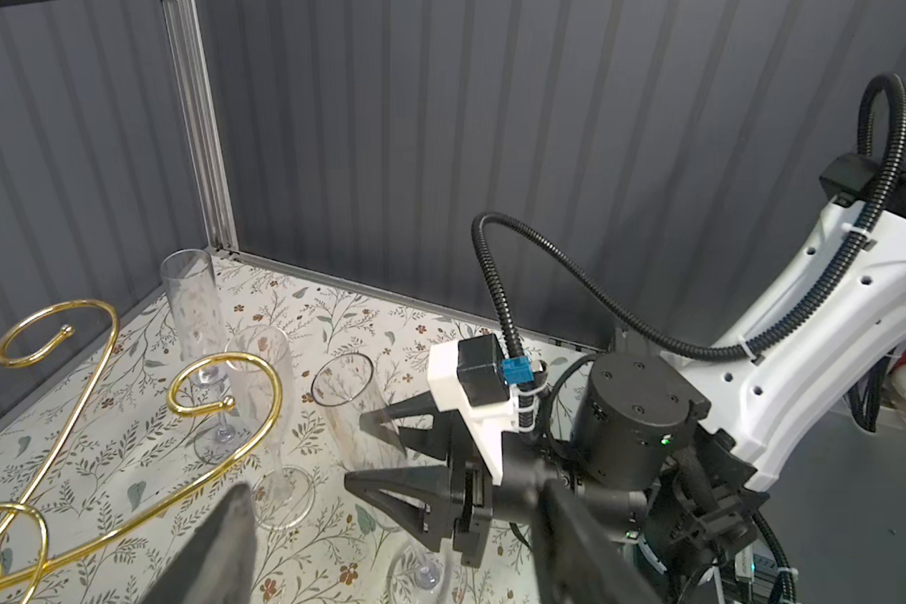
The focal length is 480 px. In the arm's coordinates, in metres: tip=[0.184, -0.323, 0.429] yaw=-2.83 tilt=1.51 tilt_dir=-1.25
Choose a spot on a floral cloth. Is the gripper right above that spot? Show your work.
Floral cloth: at (318, 602)
Spot straight below the gripper: below the image
Offset right in the image ≈ -0.070 m
Offset up in the image ≈ 0.171 m
Image right, in the arm's axes = (cos(yaw), sin(yaw)) = (cos(-2.83), sin(-2.83)) = (-0.952, -0.307)
Image up, in the arm's axes = (-sin(yaw), cos(yaw)) = (0.307, -0.952)
Move = offset right · image right + offset up · image up = -0.070 · (-0.952, -0.307) + 0.171 · (0.307, -0.952) = (0.119, -0.141) m
New position = tip + move = (0.184, -0.323) + (0.119, -0.141) = (0.303, -0.464) m
Length of the move = √(0.119² + (-0.141)²) = 0.185 m
Lined up (within 0.02 m)? 0.185 ≥ 0.02, so no
